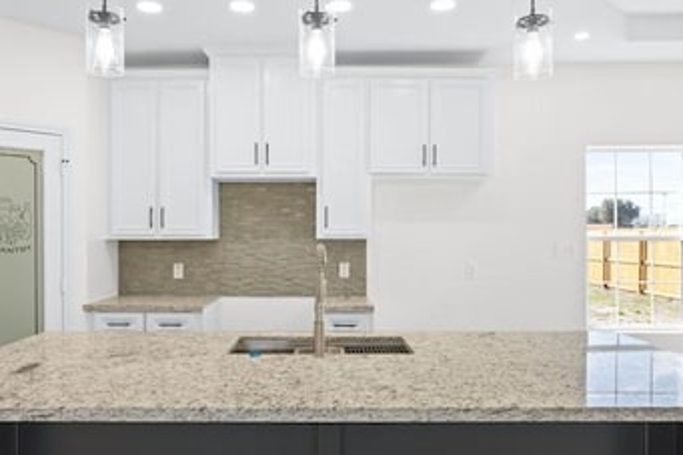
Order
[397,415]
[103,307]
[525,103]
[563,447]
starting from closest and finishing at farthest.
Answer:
1. [397,415]
2. [563,447]
3. [103,307]
4. [525,103]

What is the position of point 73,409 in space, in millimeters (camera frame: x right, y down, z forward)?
(-688, 466, 1658)

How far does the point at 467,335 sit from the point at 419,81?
2419 mm

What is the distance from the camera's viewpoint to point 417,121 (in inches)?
187

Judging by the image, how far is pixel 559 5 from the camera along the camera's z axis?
392 cm

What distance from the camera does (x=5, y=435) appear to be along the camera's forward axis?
2.21 m

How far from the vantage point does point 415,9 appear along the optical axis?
3964 millimetres

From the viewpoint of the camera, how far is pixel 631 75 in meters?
5.17

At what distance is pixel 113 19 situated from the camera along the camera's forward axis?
2.23m

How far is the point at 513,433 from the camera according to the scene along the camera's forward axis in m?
2.23

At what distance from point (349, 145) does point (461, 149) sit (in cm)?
81

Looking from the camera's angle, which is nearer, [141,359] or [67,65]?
[141,359]

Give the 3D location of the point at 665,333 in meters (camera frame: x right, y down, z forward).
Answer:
(2.53, 0.83, 5.25)

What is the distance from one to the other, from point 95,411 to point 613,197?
4629 mm

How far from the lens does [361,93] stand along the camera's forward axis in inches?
186

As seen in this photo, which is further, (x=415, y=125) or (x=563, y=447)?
(x=415, y=125)

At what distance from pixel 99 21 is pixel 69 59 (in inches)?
95.2

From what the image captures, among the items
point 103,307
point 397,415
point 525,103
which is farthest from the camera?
point 525,103

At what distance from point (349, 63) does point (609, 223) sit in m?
2.41

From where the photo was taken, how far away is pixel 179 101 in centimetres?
471

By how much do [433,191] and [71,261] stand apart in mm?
2687

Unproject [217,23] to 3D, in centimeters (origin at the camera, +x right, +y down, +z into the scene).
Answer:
(-79, -129, 415)

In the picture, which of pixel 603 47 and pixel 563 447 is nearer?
pixel 563 447
